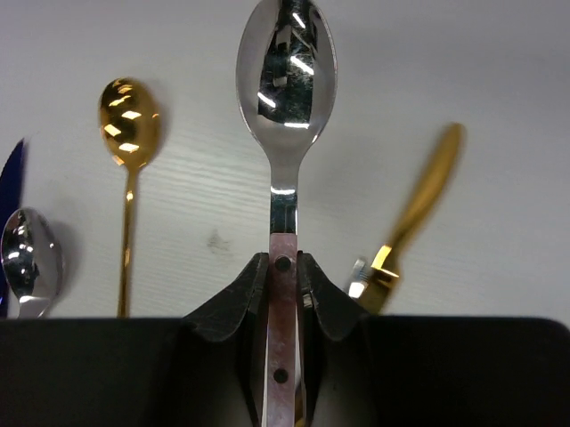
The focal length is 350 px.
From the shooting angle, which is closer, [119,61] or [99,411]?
[99,411]

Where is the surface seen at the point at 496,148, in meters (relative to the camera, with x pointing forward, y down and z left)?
(0.212, -0.039, -0.131)

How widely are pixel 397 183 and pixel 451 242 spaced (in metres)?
0.047

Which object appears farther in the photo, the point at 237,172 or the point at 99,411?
the point at 237,172

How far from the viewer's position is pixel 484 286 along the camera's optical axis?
20.2cm

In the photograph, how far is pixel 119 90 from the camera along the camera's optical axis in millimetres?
206

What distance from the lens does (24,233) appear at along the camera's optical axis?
0.188 metres

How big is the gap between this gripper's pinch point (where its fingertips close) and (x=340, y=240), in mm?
68

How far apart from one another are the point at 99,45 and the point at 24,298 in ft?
0.535

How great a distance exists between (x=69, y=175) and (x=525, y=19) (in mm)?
305

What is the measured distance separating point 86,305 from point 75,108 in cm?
12.4

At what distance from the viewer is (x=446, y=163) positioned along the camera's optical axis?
0.677ft

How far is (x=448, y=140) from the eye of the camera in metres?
0.208

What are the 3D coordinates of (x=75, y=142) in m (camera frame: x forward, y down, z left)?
(0.220, -0.044, 0.131)

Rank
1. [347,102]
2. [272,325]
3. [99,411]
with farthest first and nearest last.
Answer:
[347,102], [272,325], [99,411]

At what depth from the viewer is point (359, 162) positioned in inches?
8.39

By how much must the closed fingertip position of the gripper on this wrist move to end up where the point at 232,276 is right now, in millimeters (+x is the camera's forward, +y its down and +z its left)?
(58, 17, 29)

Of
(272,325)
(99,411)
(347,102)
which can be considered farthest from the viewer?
(347,102)

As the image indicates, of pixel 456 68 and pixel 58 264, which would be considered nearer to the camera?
pixel 58 264

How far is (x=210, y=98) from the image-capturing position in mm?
221

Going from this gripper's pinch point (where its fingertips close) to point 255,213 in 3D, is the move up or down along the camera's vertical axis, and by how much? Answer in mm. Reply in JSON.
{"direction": "up", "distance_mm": 20}

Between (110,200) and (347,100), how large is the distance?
0.522 feet

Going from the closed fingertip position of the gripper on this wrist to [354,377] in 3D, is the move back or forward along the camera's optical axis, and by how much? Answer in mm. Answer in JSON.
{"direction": "back", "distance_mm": 110}

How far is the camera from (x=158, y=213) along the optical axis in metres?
0.213

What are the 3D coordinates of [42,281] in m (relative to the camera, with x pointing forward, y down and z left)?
(0.192, 0.038, 0.133)

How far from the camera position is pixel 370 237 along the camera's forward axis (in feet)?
0.681

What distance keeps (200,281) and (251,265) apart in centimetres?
9.4
